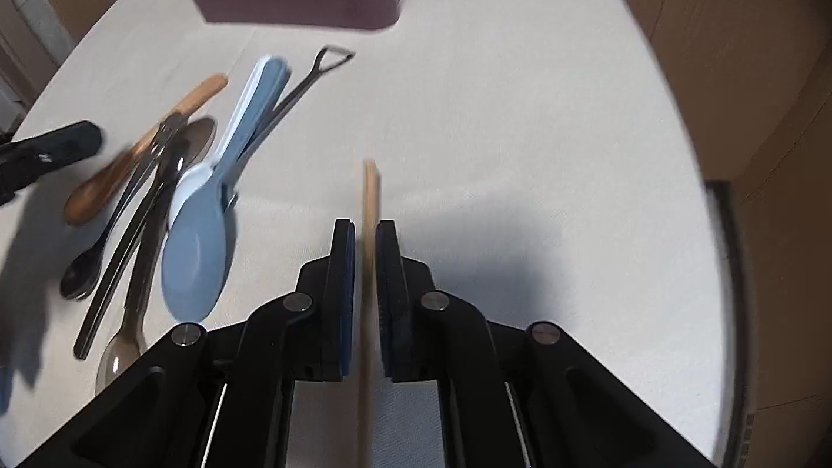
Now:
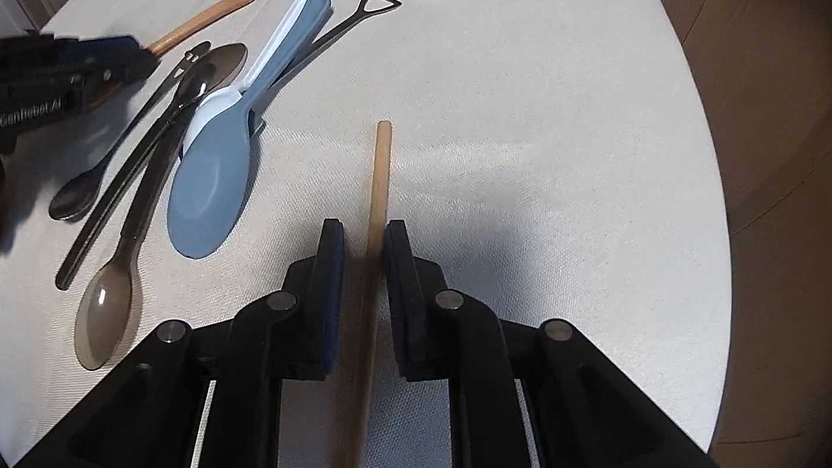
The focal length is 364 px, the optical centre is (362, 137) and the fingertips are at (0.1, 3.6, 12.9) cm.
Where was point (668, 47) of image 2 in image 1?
[633, 48]
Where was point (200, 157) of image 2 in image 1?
[183, 231]
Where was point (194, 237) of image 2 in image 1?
[188, 307]
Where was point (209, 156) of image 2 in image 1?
[190, 231]
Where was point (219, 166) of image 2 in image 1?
[199, 240]
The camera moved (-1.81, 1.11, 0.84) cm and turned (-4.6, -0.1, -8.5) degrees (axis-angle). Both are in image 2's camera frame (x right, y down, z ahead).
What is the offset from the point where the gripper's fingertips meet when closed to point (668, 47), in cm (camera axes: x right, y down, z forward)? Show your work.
Match in image 1: (633, 48)
Lens distortion: too large to triangulate
Estimated depth ≈ 17.4 cm
Right of the camera ≈ 20.6 cm
Down from the camera ≈ -6.0 cm
From the fingertips = (right, down, depth) − fingertips = (20.6, -6.0, 17.4) − (0.1, 3.6, 12.9) = (20.5, -9.6, 4.5) cm
Is that point where the fingertips would close? no
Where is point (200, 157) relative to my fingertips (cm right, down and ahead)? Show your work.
Match in image 1: (183, 231)
Lens distortion: too large to triangulate
Estimated depth ≈ 13.5 cm
Right of the camera ≈ -6.5 cm
Down from the camera ≈ 0.8 cm
From the fingertips = (right, down, depth) − fingertips = (-6.5, 0.8, 13.5) − (0.1, 3.6, 12.9) = (-6.6, -2.8, 0.6) cm
Is that point where the fingertips would close? no
